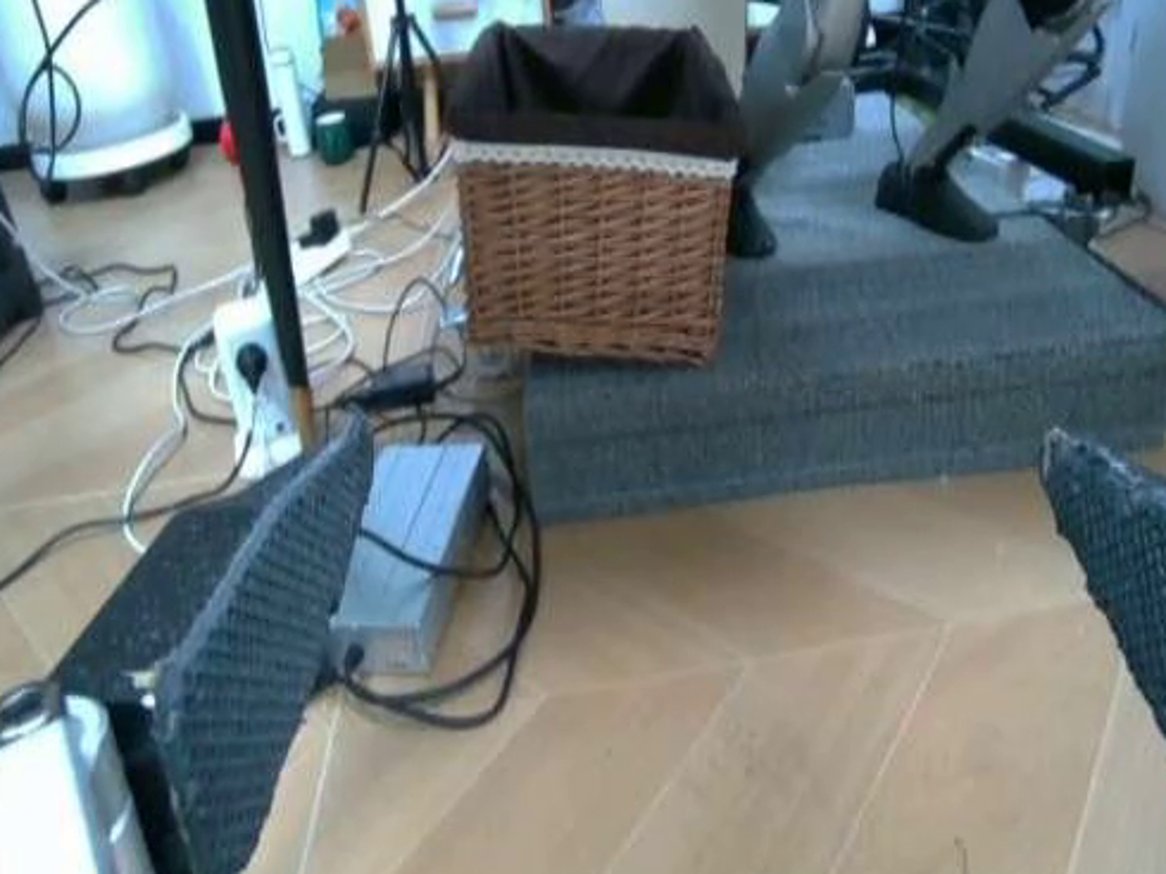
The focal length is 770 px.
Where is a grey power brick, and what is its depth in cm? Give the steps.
Position in the image: (412, 537)
Edges: (378, 673), (439, 443)
Apparent size = √((439 − 378)² + (673 − 443)²) = 238 px
Physical size ≈ 25.0 cm
Depth = focal length × physical size / apparent size = 770 × 25.0 / 238 = 80.9 cm
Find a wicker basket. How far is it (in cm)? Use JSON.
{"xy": [596, 215], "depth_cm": 83.2}
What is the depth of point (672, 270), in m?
0.863
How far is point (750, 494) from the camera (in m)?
0.911
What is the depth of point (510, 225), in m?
0.832
